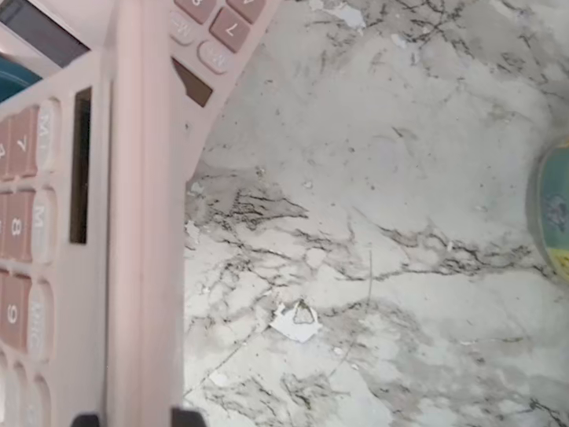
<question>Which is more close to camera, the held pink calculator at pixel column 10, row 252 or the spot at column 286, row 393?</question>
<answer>held pink calculator at pixel column 10, row 252</answer>
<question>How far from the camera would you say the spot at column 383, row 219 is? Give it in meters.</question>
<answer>0.309</answer>
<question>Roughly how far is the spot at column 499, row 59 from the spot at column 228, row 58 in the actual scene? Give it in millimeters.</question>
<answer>157</answer>
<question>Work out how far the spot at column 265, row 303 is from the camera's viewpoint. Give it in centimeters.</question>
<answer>28.9</answer>
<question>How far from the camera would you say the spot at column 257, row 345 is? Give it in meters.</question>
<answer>0.289</answer>
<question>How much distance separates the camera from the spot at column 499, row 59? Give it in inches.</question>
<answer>12.9</answer>
